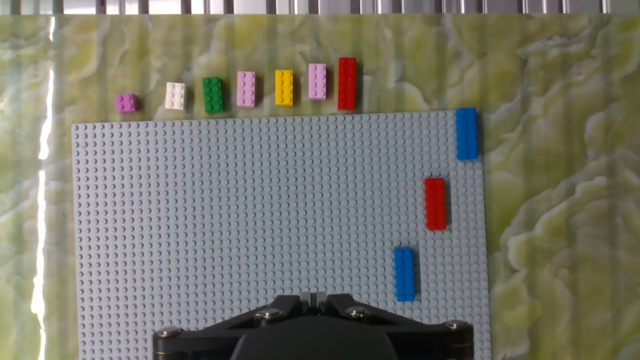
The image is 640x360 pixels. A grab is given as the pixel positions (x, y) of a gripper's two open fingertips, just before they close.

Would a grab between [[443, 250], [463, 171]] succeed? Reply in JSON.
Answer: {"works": false, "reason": "slips"}

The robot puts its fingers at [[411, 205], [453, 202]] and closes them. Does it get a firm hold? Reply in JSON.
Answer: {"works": true}

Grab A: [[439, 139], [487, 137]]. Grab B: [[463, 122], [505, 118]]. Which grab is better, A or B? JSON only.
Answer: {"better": "A", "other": "finger_hits_object"}

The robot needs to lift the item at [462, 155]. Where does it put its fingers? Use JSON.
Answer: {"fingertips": [[442, 135], [484, 134]]}

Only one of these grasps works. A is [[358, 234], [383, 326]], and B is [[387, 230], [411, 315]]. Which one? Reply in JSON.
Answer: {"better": "B", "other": "misses"}

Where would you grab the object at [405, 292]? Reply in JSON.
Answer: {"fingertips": [[381, 272], [423, 272]]}

